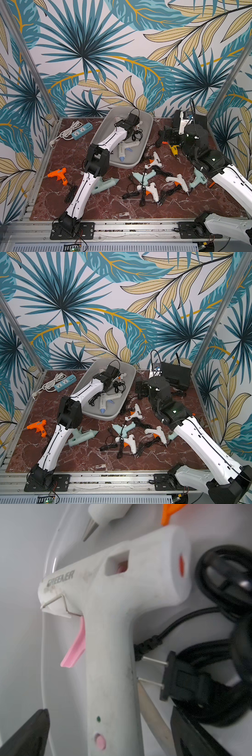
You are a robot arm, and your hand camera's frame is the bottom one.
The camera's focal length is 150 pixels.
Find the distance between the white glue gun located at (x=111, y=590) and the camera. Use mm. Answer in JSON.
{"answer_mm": 97}
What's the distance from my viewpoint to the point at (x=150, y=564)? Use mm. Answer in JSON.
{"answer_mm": 81}
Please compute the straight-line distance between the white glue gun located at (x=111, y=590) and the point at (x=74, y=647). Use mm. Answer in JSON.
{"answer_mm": 61}
